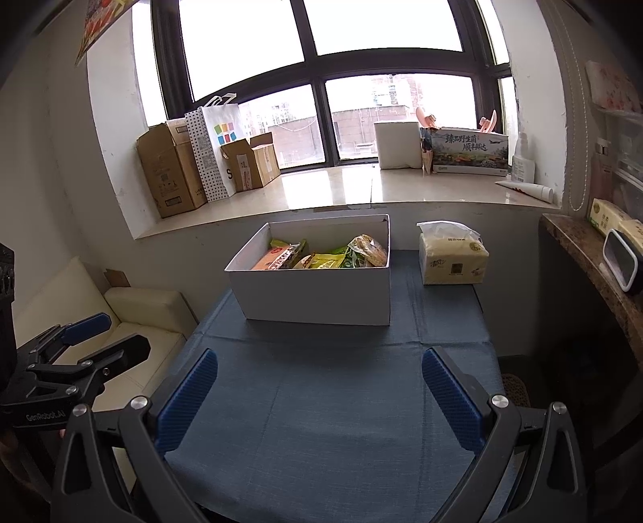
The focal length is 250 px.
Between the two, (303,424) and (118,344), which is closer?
(118,344)

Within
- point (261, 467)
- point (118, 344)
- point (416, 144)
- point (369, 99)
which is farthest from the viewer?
point (369, 99)

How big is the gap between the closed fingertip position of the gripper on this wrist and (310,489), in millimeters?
228

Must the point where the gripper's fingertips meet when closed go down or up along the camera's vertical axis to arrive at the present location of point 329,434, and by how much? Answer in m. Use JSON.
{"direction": "down", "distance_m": 0.164}

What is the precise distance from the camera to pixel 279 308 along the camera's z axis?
1.457 feet

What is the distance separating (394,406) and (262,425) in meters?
0.184

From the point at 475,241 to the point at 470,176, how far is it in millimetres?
406

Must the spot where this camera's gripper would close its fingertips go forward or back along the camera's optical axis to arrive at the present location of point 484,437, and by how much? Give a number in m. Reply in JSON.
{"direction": "back", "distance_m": 0.075}

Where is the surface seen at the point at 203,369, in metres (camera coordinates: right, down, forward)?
(-0.050, 0.040, 0.095)

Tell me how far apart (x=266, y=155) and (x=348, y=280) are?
80.0 centimetres

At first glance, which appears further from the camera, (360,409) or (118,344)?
(360,409)

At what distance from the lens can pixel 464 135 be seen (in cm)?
60.4

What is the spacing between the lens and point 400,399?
0.293 meters

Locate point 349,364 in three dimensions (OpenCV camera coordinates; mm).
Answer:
(50, 130, 360)

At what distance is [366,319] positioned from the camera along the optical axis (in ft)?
1.346

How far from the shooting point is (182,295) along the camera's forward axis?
2.978 ft

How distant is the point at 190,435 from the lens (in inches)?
11.23

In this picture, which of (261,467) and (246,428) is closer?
(261,467)

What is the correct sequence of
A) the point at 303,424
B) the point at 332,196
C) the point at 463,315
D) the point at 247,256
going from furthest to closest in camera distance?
the point at 332,196 > the point at 247,256 > the point at 463,315 > the point at 303,424

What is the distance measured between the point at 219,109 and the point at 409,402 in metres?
1.129

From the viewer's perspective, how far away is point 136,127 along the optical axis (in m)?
0.700

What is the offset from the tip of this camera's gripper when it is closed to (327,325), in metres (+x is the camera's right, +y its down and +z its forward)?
(0.018, 0.047, 0.309)

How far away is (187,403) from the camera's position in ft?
0.259

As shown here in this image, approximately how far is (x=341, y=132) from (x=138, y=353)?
1102 millimetres

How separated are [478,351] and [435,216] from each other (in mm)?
332

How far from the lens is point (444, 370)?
87mm

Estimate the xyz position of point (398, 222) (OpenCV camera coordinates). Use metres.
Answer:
(0.193, -0.133, 0.555)
